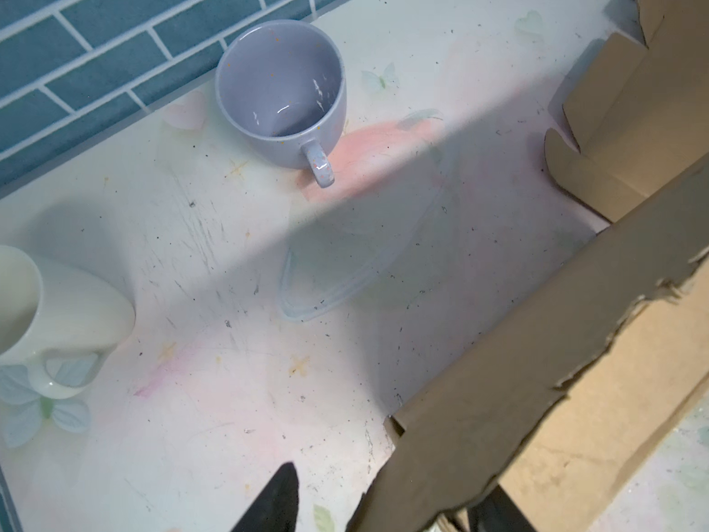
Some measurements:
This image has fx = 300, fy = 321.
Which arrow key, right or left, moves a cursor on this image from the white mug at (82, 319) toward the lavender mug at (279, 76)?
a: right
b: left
a: right
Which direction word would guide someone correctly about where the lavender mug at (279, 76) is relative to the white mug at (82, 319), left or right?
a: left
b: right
b: right
